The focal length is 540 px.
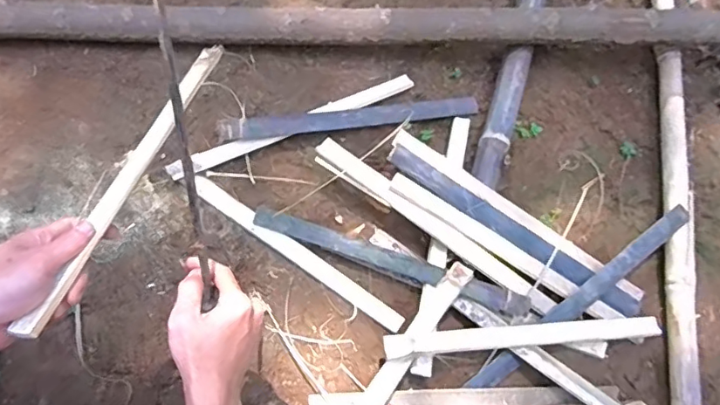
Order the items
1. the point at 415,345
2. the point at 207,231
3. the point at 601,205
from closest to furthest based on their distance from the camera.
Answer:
the point at 415,345
the point at 207,231
the point at 601,205

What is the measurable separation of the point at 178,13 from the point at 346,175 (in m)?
0.384

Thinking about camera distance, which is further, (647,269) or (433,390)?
(647,269)

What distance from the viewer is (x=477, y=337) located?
30.08 inches

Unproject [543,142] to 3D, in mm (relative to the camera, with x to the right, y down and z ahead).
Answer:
(294, -94, 941)

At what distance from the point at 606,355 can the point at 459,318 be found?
226 millimetres

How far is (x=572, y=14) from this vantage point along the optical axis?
35.50 inches

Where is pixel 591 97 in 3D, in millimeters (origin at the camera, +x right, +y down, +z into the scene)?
(376, -169, 969)

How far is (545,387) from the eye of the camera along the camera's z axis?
31.53 inches

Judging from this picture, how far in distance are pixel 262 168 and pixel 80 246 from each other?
444 millimetres

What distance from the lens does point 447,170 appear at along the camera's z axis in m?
0.837

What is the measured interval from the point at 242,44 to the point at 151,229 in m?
0.337

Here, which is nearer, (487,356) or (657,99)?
(487,356)

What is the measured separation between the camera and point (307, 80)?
92.0 cm

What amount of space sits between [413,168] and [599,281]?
12.67 inches

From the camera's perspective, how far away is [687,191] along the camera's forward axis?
0.891 metres

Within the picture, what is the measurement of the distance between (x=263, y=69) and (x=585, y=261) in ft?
1.935

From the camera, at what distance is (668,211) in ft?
2.847

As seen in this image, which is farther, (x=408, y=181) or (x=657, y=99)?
(x=657, y=99)

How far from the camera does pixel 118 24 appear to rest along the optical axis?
86.2 centimetres

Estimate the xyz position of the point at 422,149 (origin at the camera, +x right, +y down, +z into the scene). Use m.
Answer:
(0.090, -0.076, 0.837)

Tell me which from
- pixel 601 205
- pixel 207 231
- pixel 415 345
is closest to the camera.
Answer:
pixel 415 345

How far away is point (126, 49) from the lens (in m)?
0.902
